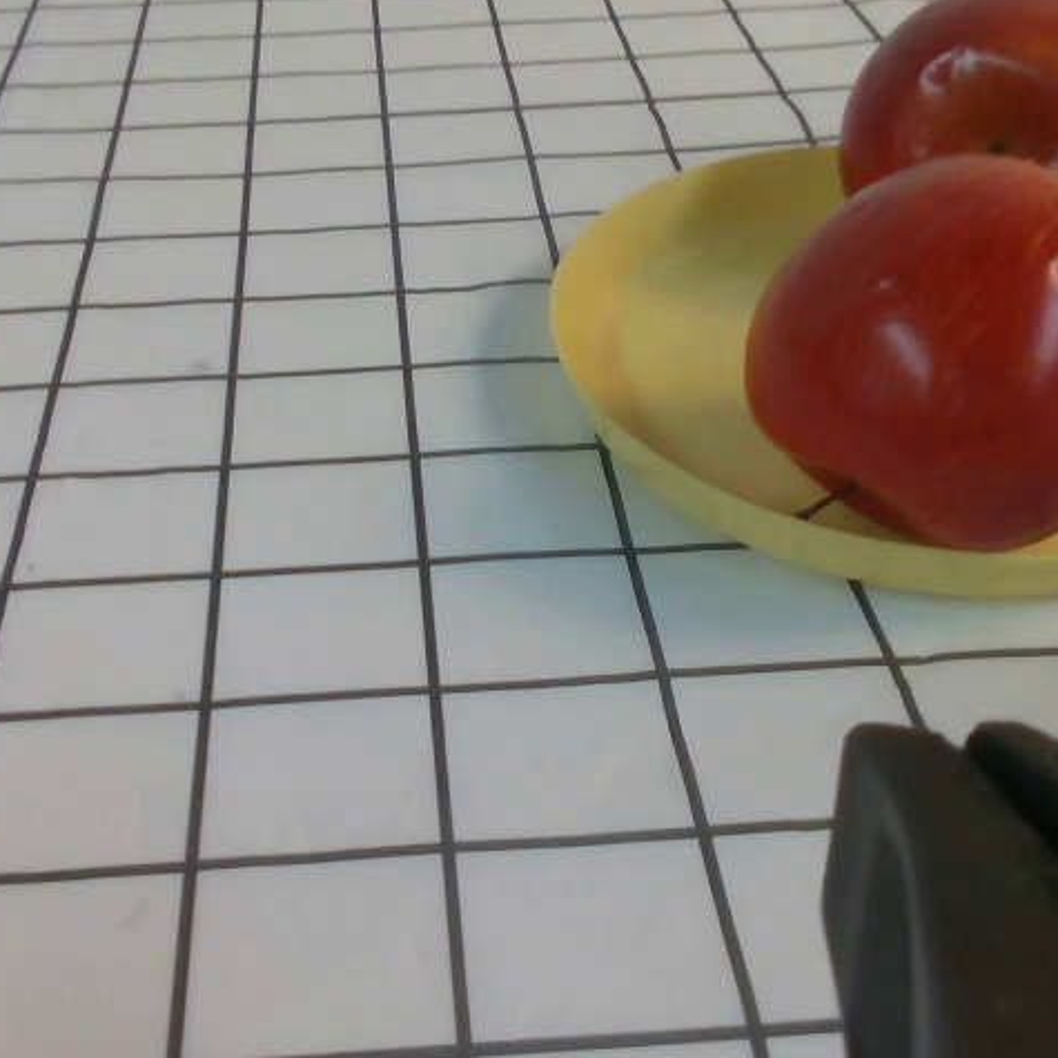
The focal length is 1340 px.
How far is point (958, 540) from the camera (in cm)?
27.1
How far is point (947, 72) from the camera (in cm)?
32.3
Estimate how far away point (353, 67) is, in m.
0.498
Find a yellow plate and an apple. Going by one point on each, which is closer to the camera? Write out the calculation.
Yellow plate: at (660, 288), depth ≈ 37.5 cm
Apple: at (947, 346), depth ≈ 24.7 cm
Compare the depths: 24.7 < 37.5
Closer to the camera: apple
